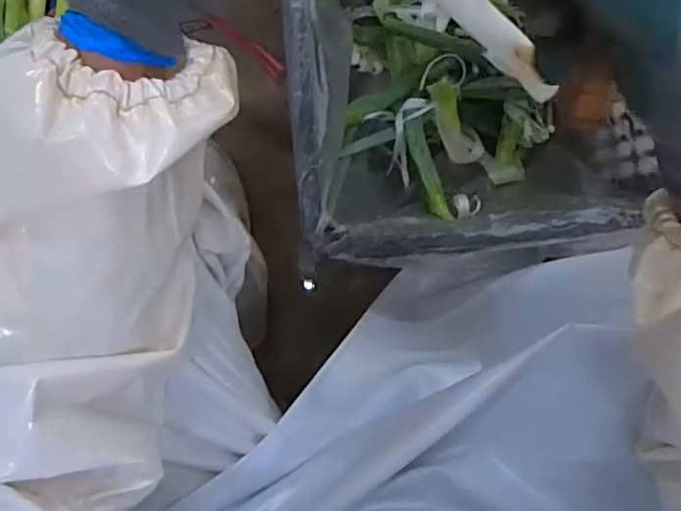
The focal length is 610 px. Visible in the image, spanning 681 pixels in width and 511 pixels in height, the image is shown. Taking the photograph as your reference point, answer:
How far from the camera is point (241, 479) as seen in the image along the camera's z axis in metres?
0.387

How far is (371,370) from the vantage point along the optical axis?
49.1 cm

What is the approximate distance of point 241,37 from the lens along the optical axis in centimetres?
79.8

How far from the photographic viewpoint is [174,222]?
0.287 meters

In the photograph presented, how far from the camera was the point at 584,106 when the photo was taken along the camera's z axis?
25.9 cm

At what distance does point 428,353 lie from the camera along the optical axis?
518 mm

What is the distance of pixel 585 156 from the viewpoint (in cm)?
59.3

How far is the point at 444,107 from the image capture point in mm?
668

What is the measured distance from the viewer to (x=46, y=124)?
19.7 centimetres
